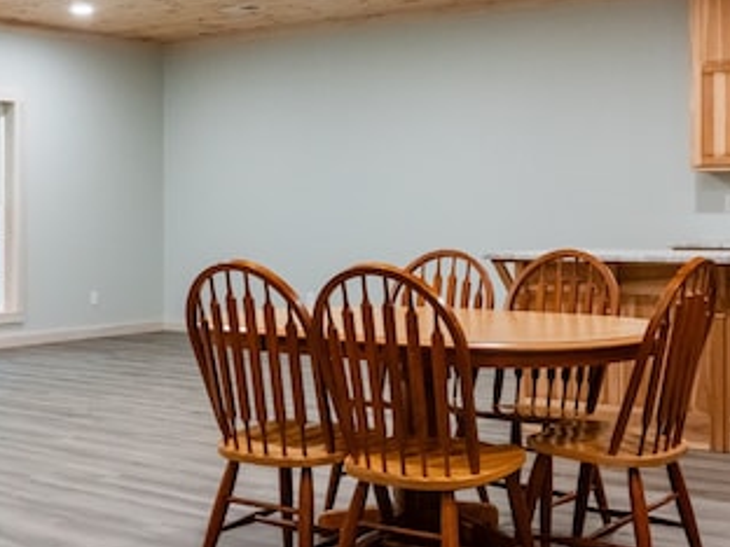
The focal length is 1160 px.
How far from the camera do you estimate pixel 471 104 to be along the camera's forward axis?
27.9 feet

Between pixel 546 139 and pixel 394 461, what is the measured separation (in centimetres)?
560

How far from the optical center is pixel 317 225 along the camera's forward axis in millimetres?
9441

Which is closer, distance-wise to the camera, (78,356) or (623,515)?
(623,515)

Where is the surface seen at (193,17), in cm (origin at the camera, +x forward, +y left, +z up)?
(900, 134, 200)

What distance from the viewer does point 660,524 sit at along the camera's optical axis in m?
3.48

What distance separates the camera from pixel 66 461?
16.0 ft

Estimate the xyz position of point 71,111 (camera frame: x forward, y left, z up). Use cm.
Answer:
(959, 242, 134)

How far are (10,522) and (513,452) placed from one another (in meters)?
1.88

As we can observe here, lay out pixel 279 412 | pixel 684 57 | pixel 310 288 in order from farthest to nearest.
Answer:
pixel 310 288
pixel 684 57
pixel 279 412

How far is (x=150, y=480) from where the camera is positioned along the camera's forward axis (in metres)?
4.53

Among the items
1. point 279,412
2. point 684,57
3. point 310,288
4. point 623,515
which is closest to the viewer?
point 279,412

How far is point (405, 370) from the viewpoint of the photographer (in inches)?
117

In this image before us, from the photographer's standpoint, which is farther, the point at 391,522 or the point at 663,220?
the point at 663,220

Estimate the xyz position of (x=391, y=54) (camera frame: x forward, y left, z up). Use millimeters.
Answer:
(8917, -209, 1696)

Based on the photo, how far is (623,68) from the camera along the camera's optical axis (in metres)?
7.77

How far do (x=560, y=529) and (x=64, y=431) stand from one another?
8.91 ft

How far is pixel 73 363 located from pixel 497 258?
3.91m

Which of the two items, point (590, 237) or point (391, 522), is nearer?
point (391, 522)

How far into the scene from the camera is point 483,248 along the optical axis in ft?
28.0

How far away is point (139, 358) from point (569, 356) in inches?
232

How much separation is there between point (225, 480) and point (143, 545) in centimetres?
55

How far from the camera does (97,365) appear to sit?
7.97 metres
